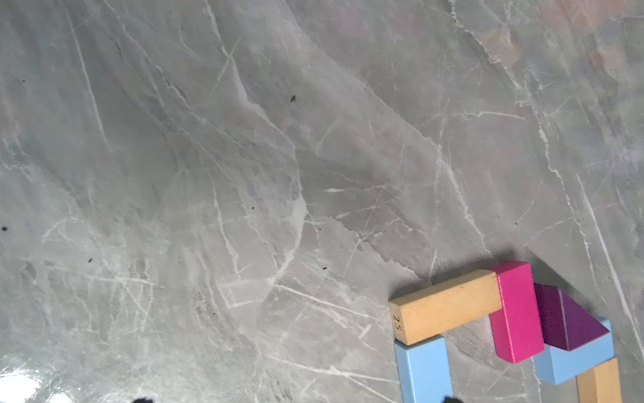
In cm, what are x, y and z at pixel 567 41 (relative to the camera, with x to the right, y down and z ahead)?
(19.2, -11.6, 27.9)

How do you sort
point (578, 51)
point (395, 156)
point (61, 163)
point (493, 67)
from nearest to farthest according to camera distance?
point (61, 163) → point (395, 156) → point (493, 67) → point (578, 51)

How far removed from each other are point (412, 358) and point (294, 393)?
75 mm

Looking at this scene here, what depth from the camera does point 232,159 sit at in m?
0.19

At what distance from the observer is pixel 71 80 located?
0.549ft

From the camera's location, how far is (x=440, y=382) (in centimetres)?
20.6

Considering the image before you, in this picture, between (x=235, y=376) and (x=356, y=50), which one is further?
(x=356, y=50)

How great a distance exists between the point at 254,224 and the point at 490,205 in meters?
0.17

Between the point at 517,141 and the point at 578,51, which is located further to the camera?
the point at 578,51

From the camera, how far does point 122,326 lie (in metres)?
0.17

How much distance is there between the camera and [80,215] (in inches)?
6.44

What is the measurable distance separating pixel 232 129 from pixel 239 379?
0.446 ft

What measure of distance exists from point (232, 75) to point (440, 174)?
0.15 meters

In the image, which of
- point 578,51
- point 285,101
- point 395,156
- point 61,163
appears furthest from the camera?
point 578,51

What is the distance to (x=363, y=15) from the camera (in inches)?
8.79

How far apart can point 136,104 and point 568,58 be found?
0.32 metres

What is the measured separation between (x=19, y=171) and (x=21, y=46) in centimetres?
5.8

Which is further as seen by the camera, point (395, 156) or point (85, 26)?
point (395, 156)

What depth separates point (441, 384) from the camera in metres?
0.21

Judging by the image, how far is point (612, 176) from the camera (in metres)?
0.29

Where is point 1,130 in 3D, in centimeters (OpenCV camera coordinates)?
(-15.8, -3.2, 15.6)

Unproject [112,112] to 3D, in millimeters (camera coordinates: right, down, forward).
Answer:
(-111, -44, 172)

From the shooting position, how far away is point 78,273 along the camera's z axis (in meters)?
0.16
